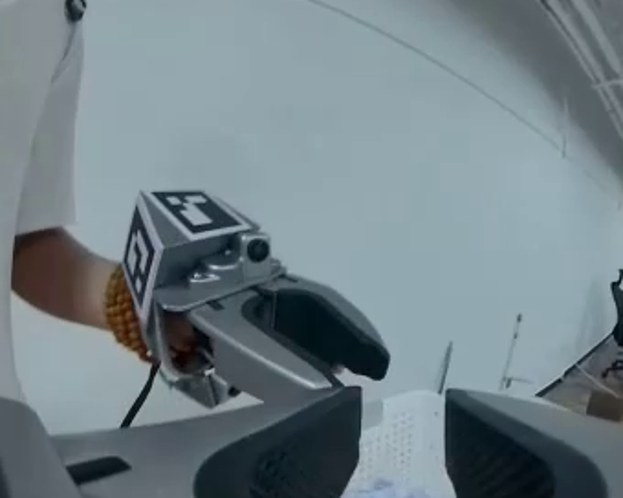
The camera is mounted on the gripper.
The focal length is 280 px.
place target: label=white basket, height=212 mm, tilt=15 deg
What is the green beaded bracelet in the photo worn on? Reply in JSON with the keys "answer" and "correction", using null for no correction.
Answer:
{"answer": "a person's wrist", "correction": "The beaded bracelet is orange-brown, not green."}
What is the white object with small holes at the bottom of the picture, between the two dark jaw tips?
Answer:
It is a white plastic basket.
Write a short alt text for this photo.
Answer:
A person's hand works a grey gripper with black-and-white square markers on it, seen from between the jaws of another gripper above a white basket.
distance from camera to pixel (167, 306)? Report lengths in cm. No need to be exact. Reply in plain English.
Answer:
From the look of it, pixel (167, 306) is 16 centimeters from the camera.
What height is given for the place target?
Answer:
The height given for the place target is 212 mm.
